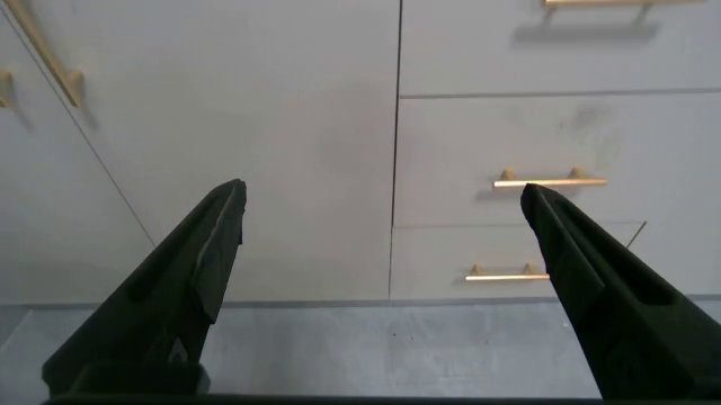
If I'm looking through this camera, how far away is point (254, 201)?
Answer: 0.512 m
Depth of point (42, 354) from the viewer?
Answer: 0.767 m
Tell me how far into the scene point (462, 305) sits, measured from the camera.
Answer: 0.766 m
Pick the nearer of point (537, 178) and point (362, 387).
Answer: Point (537, 178)
